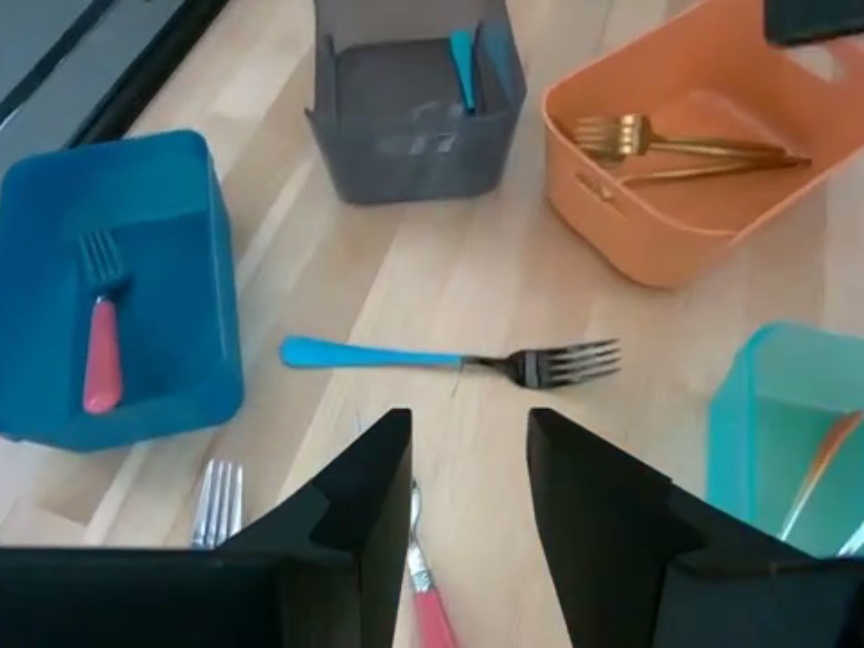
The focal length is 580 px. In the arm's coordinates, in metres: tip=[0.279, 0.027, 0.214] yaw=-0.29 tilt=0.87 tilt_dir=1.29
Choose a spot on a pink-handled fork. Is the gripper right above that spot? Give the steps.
Pink-handled fork: pixel (427, 591)
Where the gripper would land: (441, 580)
Gap right in the image ≈ -0.007 m
Gap up in the image ≈ -0.006 m
Image right, in the arm's axes = (cos(yaw), sin(yaw)) = (cos(-0.29), sin(-0.29)) = (0.958, -0.286)
Image up, in the arm's axes = (-sin(yaw), cos(yaw)) = (0.286, 0.958)
Move = gap right × image right + gap up × image up = -0.007 × (0.958, -0.286) + (-0.006) × (0.286, 0.958) = (-0.008, -0.004) m
Target = tip + move = (0.279, 0.027) + (-0.008, -0.004) = (0.271, 0.023) m
Distance to move = √((-0.008)² + (-0.004)²) = 0.009 m
Lined up (within 0.02 m)? 0.009 < 0.02, so yes
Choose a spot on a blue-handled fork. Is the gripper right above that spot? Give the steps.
Blue-handled fork: pixel (562, 366)
Where the gripper would land: (441, 580)
Gap right in the image ≈ 0.076 m
Gap up in the image ≈ 0.119 m
Image right, in the arm's axes = (cos(yaw), sin(yaw)) = (cos(-0.29), sin(-0.29)) = (0.958, -0.286)
Image up, in the arm's axes = (-sin(yaw), cos(yaw)) = (0.286, 0.958)
Move = gap right × image right + gap up × image up = 0.076 × (0.958, -0.286) + 0.119 × (0.286, 0.958) = (0.107, 0.092) m
Target = tip + move = (0.279, 0.027) + (0.107, 0.092) = (0.386, 0.119) m
Distance to move = √(0.107² + 0.092²) = 0.141 m
Lined up (within 0.02 m)? 0.141 ≥ 0.02, so no
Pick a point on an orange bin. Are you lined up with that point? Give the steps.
Orange bin: pixel (722, 87)
Where the gripper would land: (441, 580)
Gap right in the image ≈ 0.223 m
Gap up in the image ≈ 0.342 m
Image right, in the arm's axes = (cos(yaw), sin(yaw)) = (cos(-0.29), sin(-0.29)) = (0.958, -0.286)
Image up, in the arm's axes = (-sin(yaw), cos(yaw)) = (0.286, 0.958)
Move = gap right × image right + gap up × image up = 0.223 × (0.958, -0.286) + 0.342 × (0.286, 0.958) = (0.311, 0.264) m
Target = tip + move = (0.279, 0.027) + (0.311, 0.264) = (0.590, 0.291) m
Distance to move = √(0.311² + 0.264²) = 0.408 m
Lined up (within 0.02 m)? 0.408 ≥ 0.02, so no
